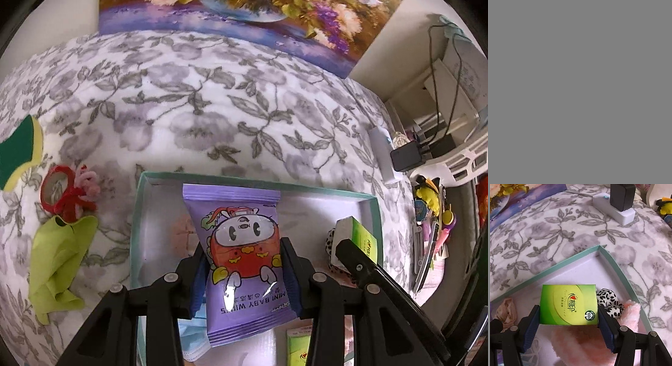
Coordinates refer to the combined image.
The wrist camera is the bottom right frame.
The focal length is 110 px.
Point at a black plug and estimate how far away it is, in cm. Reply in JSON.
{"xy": [618, 200], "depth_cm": 16.9}
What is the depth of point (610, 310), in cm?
11.7
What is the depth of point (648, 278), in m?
0.160
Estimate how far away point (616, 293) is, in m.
0.165
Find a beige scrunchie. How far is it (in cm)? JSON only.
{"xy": [506, 311], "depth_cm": 17.3}
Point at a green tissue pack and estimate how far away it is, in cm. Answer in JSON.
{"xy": [568, 304], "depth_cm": 11.4}
